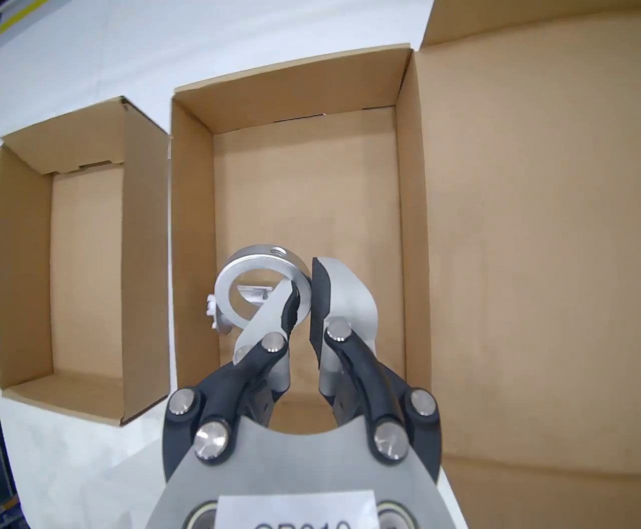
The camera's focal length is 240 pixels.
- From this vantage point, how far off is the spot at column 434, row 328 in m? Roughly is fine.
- That's 0.16 m.
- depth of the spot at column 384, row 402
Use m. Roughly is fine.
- That's 0.07 m.
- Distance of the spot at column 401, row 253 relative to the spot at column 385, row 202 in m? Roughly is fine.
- I get 0.05 m.
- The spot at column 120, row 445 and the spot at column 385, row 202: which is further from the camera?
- The farther one is the spot at column 120, row 445.
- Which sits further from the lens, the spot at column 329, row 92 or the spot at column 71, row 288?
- The spot at column 71, row 288 is deeper.
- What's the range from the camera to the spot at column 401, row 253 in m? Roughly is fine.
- It's about 0.23 m away.
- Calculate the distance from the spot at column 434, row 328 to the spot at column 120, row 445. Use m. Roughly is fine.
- About 0.40 m, straight-line.
